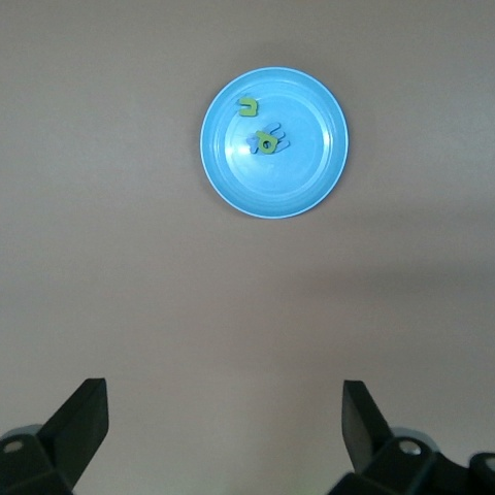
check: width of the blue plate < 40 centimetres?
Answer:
Yes
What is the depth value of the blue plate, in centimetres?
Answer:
54.9 centimetres
